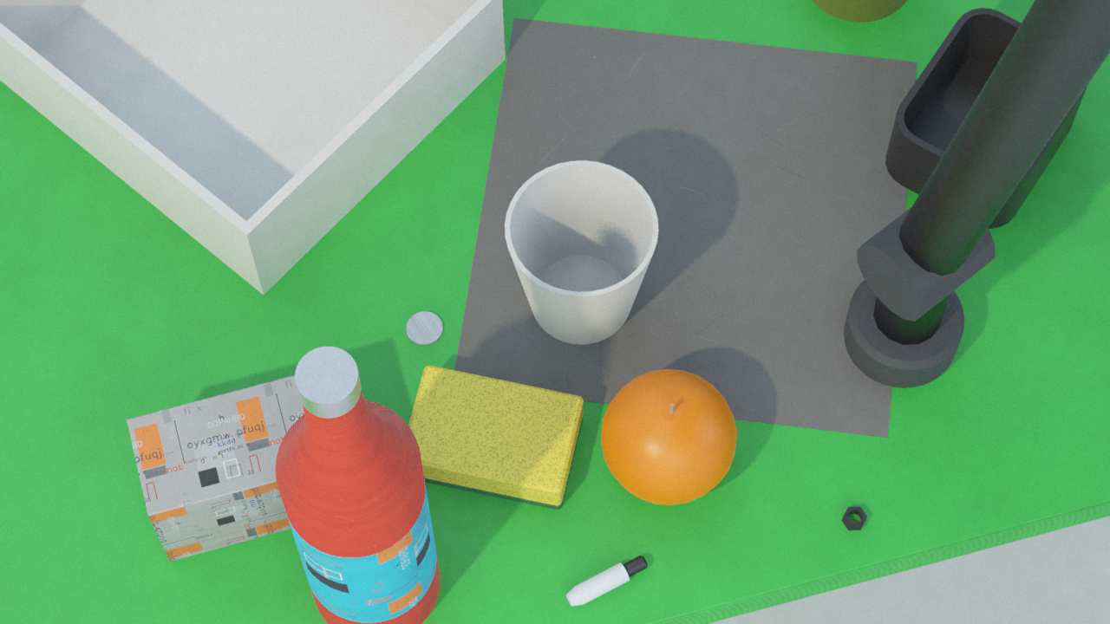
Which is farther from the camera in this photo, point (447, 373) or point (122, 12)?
point (122, 12)

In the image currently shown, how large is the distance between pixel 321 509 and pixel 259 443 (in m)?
0.158

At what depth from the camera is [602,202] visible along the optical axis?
54.55 inches

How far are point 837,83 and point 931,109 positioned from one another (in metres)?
0.064

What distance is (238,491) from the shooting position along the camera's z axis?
1290 millimetres

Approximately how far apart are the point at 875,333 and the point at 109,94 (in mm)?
524

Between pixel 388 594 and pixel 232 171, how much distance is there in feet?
1.128

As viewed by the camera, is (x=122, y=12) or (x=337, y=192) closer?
(x=337, y=192)

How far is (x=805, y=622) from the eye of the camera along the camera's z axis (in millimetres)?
2268

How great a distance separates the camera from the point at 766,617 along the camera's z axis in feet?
7.450

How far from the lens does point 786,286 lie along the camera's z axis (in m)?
1.429

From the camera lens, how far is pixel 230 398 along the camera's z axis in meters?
1.314

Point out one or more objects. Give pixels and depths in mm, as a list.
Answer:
- bottle [356,500]: 1148 mm
- plug [605,581]: 1334 mm

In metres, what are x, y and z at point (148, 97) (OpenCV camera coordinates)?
(-0.267, -0.141, 1.491)

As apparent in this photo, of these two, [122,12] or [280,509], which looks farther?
[122,12]

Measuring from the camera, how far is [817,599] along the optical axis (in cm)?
227.9

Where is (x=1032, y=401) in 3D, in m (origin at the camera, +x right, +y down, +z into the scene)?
(0.294, 0.055, 1.395)

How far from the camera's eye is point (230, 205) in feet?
4.773
